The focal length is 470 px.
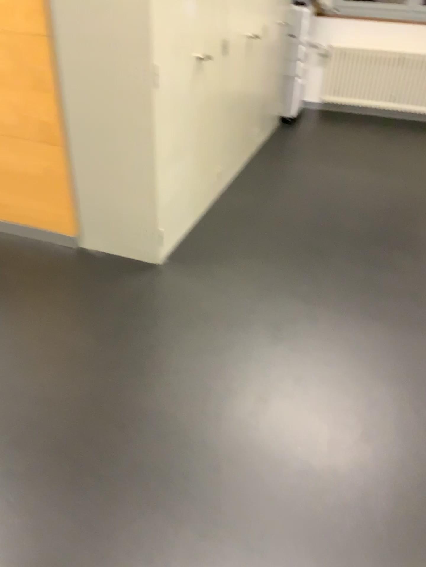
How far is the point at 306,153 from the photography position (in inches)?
169

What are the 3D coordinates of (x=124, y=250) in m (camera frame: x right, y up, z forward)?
(-0.49, 0.15, 2.62)

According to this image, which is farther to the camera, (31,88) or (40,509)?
(31,88)

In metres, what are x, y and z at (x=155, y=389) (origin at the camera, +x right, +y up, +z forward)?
(-0.22, -0.43, 1.83)

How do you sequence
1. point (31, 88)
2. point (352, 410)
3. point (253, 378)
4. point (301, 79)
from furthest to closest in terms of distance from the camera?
point (301, 79) → point (31, 88) → point (253, 378) → point (352, 410)

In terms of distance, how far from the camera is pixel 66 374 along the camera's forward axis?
187 cm

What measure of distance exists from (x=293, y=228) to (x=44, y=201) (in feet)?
4.94

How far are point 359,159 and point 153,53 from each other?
8.94ft

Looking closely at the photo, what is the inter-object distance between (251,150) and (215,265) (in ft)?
5.40

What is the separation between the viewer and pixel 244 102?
3.31 meters

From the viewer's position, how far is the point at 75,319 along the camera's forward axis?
2.18 metres

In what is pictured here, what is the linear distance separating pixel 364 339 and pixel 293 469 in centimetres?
80

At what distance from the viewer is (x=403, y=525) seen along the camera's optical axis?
141 centimetres

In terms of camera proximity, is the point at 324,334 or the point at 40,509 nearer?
the point at 40,509

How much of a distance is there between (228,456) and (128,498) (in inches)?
13.8

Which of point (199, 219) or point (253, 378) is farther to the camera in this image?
point (199, 219)

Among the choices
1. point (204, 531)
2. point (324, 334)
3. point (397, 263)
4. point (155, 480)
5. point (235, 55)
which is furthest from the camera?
point (235, 55)

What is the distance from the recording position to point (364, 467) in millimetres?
1576

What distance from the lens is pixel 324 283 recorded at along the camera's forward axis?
2.51 meters

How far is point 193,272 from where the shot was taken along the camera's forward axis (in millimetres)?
2541

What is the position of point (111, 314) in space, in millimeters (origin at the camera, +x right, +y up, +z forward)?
(-472, -173, 2213)

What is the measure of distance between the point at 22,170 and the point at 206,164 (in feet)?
3.37

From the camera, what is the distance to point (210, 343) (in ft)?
6.80
